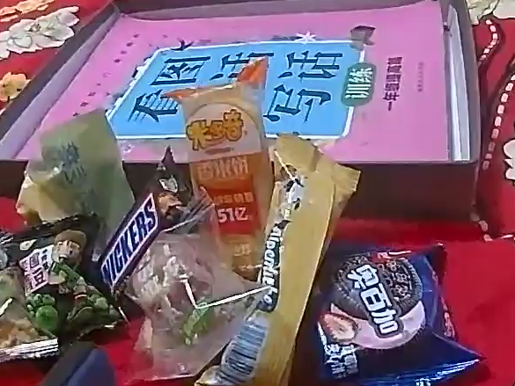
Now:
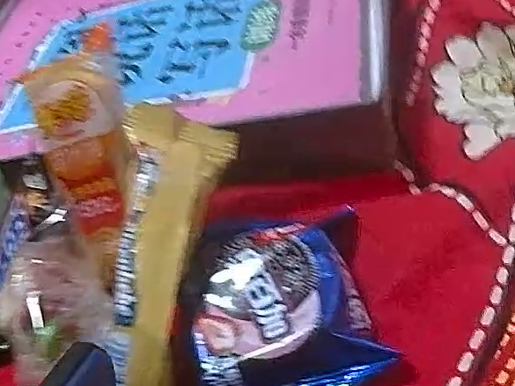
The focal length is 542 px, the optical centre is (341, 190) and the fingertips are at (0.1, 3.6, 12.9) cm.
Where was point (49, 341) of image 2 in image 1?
[199, 318]
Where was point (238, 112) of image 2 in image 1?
[346, 155]
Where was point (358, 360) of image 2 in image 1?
[450, 359]
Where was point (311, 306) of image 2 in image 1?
[418, 313]
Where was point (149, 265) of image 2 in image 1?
[291, 264]
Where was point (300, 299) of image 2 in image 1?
[408, 307]
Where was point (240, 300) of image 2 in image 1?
[358, 303]
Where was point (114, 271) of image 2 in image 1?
[256, 267]
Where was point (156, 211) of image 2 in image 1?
[300, 223]
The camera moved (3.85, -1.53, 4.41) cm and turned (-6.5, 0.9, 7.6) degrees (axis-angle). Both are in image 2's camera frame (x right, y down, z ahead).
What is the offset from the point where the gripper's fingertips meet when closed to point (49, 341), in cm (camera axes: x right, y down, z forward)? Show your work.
Same point in image 1: (199, 318)
Lens distortion: too large to triangulate
Depth by eye ≈ 13.6 cm
Right of the camera ≈ -8.5 cm
Down from the camera ≈ 4.4 cm
From the fingertips = (right, down, depth) − fingertips = (-8.5, 4.4, 13.6) − (0.1, 3.6, 12.9) = (-8.6, 0.8, 0.7) cm
Between the fingers? no
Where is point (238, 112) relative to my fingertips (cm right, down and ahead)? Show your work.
Same point in image 1: (346, 155)
Lens distortion: small
With the camera's turn undone = (346, 155) rotated by (6.5, -0.9, -7.6) degrees = (329, 93)
Disparity in x = 329 − 238 = 91 px
Pixels from centre = 329 − 341 = -12 px
Depth = (focal length × move right − pixels from centre × move ahead) / disparity = (542 × 3.85 − (-12) × 4.41) / 91 = (2086.7 − (-52.92)) / 91 = 2139.62 / 91 = 23.5 cm
Right of the camera ≈ -4.6 cm
Down from the camera ≈ -3.5 cm
From the fingertips = (right, down, depth) − fingertips = (-4.6, -3.5, 23.5) − (0.1, 3.6, 12.9) = (-4.7, -7.1, 10.6) cm
Between the fingers? no
